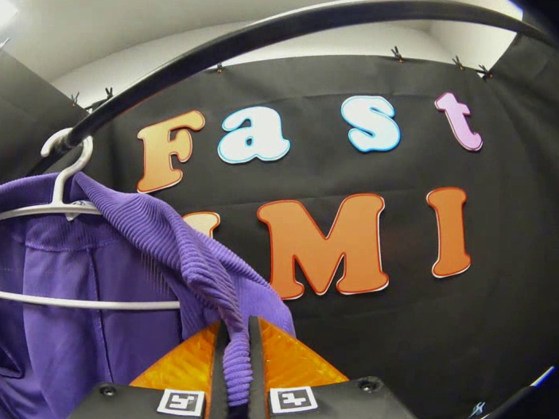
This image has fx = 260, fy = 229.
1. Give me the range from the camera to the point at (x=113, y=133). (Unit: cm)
It's about 84.2 centimetres away.
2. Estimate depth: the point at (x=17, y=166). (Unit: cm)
Looks like 47.3 centimetres.
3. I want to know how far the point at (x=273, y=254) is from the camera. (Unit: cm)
Approximately 68.1 centimetres.
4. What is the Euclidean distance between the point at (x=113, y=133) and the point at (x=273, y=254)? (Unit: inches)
32.9 inches or so.
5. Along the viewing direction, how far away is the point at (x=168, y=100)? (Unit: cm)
88.1 centimetres, roughly.
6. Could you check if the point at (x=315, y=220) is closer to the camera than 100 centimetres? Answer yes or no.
yes
